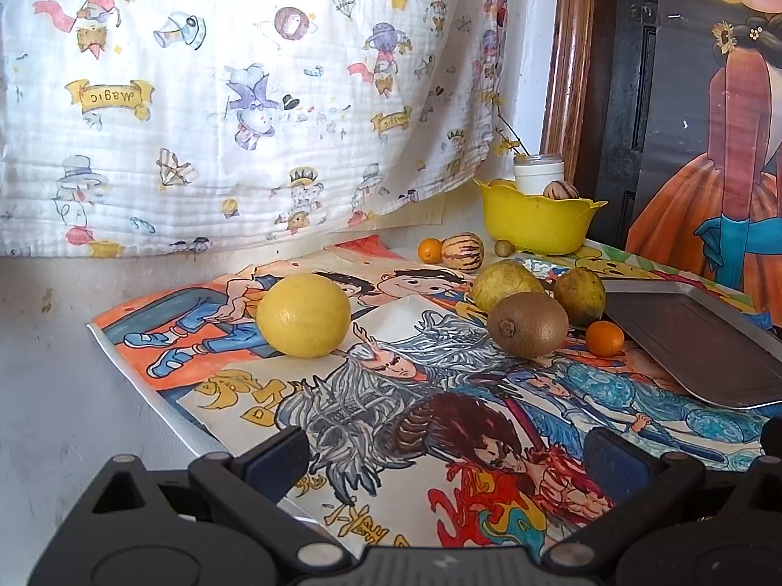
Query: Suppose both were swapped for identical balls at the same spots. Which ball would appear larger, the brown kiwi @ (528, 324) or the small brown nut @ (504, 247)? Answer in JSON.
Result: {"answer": "the brown kiwi"}
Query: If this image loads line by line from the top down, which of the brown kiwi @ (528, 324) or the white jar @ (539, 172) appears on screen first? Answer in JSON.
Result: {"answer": "the white jar"}
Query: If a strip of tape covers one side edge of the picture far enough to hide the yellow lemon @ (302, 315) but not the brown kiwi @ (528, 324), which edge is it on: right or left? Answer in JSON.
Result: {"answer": "left"}
